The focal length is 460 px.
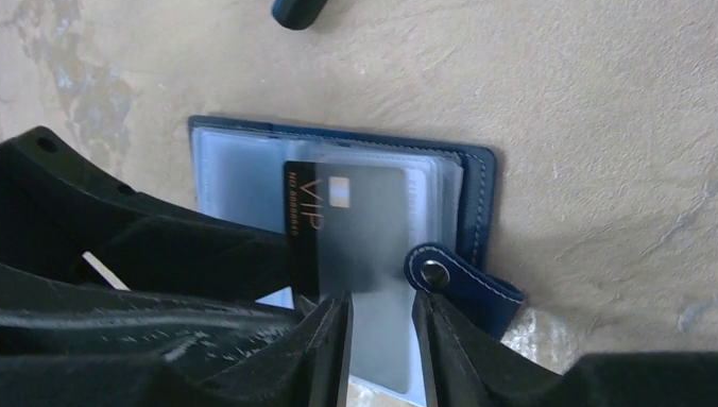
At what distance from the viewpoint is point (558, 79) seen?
5.14 inches

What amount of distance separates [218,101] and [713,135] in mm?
201

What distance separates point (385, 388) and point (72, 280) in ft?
0.414

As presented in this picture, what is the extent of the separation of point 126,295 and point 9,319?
0.028 metres

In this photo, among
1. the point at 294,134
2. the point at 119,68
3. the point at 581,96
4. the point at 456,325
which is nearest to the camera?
the point at 456,325

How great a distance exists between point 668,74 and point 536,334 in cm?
8.6

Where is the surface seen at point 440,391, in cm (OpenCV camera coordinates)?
(1.9, 4.3, 10.3)

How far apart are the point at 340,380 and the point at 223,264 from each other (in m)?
0.092

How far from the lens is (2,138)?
421mm

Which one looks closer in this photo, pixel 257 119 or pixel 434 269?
pixel 434 269

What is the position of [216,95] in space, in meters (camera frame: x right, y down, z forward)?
(-0.069, -0.053, 0.229)

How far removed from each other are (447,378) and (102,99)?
291mm

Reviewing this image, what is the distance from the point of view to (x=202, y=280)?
195 mm

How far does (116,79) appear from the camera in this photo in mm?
286

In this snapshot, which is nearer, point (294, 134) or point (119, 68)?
point (294, 134)

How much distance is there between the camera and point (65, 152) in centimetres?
18.7

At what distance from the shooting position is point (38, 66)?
351 mm

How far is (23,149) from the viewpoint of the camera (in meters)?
0.172

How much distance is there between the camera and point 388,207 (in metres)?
0.160

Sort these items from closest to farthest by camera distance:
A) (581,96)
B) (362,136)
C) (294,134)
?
(581,96) → (362,136) → (294,134)

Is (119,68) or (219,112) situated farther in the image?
(119,68)

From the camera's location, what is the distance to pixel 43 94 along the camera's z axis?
354 millimetres

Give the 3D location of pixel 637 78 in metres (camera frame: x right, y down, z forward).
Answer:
(0.075, -0.034, 0.118)
